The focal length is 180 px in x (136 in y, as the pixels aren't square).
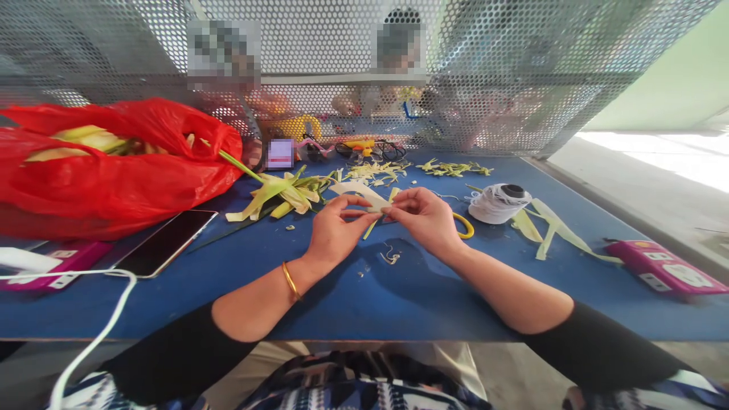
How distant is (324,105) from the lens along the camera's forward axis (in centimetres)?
95.5

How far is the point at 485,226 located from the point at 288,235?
0.384 meters

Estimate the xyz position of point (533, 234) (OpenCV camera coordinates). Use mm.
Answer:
(316, 73, 326)

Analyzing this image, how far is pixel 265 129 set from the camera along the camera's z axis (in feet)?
1.832

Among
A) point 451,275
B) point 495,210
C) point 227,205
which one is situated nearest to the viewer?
point 451,275

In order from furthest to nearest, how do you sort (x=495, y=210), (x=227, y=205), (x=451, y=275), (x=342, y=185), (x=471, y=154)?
(x=471, y=154)
(x=227, y=205)
(x=495, y=210)
(x=451, y=275)
(x=342, y=185)

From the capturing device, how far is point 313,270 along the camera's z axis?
20.3 cm

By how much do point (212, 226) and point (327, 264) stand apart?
0.291 m

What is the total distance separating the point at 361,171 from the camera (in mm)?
501

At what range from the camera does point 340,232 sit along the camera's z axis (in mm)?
221

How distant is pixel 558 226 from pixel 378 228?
35.1 centimetres

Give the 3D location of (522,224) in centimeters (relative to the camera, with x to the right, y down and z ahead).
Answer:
(31.0, 5.2, 34.3)

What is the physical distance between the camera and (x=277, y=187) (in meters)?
0.390

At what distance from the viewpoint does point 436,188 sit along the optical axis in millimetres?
459

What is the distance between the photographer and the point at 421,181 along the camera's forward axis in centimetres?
47.9

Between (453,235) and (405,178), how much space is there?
0.981 ft

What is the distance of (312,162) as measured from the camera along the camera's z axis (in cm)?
54.7

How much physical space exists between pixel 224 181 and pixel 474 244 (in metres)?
0.498

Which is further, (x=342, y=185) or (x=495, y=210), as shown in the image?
(x=495, y=210)

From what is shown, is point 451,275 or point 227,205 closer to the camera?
point 451,275

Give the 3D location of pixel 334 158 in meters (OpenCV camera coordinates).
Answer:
(-0.077, -0.192, 0.565)

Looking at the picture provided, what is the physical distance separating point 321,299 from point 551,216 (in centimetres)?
48.9
